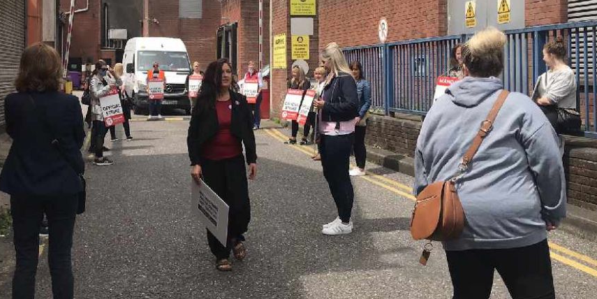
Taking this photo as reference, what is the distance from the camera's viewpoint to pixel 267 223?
8838 mm

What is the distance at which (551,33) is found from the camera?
1046 cm

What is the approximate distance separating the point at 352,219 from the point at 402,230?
0.77m

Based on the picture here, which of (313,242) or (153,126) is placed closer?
(313,242)

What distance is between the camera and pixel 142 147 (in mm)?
17228

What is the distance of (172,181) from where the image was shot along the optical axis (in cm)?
1210

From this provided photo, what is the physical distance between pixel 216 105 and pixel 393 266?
1.92 m

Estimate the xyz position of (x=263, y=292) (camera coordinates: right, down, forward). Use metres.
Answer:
(-0.25, 1.02, 6.15)

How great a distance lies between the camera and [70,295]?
4944mm

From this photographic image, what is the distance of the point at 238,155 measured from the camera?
694 cm

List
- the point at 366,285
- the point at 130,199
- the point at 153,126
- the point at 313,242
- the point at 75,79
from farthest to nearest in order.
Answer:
1. the point at 75,79
2. the point at 153,126
3. the point at 130,199
4. the point at 313,242
5. the point at 366,285

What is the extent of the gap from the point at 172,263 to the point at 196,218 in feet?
1.40

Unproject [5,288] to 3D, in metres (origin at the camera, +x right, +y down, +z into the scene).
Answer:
(-2.14, 1.01, 6.30)

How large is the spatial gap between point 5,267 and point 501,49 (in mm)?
4811

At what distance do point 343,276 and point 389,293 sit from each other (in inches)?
22.4

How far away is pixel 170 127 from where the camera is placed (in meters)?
22.7

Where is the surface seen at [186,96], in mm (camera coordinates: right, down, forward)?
(-3816, -1801, 29306)

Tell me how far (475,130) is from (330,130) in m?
4.38

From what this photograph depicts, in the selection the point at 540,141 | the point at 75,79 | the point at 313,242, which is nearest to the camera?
the point at 540,141

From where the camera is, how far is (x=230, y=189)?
6.87 m

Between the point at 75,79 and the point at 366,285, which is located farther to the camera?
the point at 75,79

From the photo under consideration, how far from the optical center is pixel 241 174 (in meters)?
6.89

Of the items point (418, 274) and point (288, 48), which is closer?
point (418, 274)
